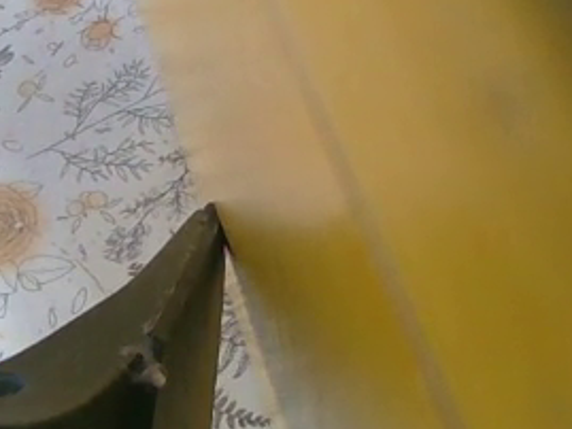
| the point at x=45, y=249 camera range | 38.8 cm |
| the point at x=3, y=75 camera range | 43.1 cm |
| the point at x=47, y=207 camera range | 39.7 cm |
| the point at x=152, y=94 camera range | 42.3 cm |
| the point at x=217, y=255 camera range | 12.7 cm |
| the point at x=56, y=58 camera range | 43.3 cm |
